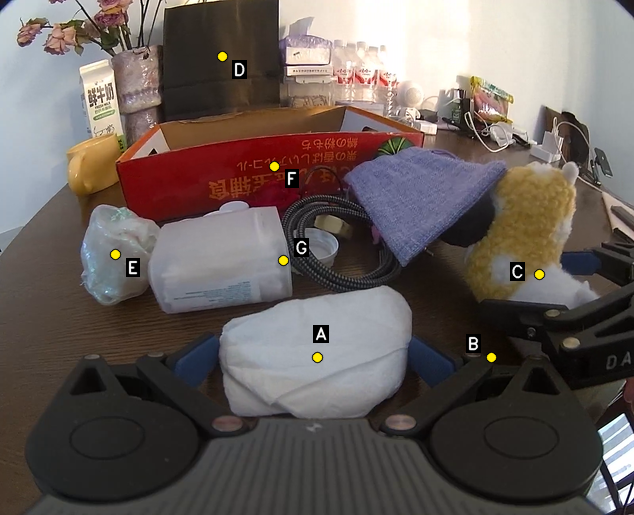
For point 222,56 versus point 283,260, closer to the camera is point 283,260.
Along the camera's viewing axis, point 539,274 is 0.127 metres out.
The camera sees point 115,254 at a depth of 0.154 metres.
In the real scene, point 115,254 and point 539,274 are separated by 0.247 metres, point to point.
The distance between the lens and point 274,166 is 0.272 metres.
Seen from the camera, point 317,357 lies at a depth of 0.135 metres.
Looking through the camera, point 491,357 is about 0.151 metres away.
